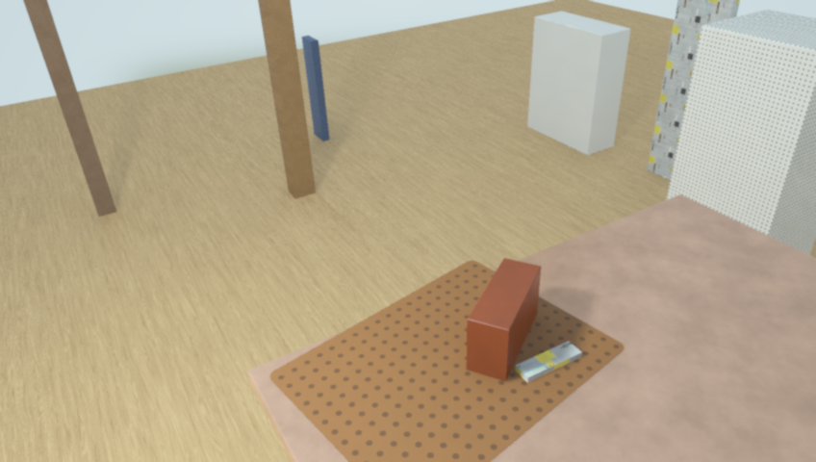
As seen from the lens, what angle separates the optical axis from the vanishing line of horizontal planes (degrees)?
32°.
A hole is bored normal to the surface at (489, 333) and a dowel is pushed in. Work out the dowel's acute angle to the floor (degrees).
0°.
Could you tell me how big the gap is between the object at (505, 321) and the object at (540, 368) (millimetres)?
5mm.
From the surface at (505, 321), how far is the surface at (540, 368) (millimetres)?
98mm.
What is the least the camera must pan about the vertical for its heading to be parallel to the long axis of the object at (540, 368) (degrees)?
63°.
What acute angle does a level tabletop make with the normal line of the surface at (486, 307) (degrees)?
90°.
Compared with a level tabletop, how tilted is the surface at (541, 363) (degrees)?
0°.
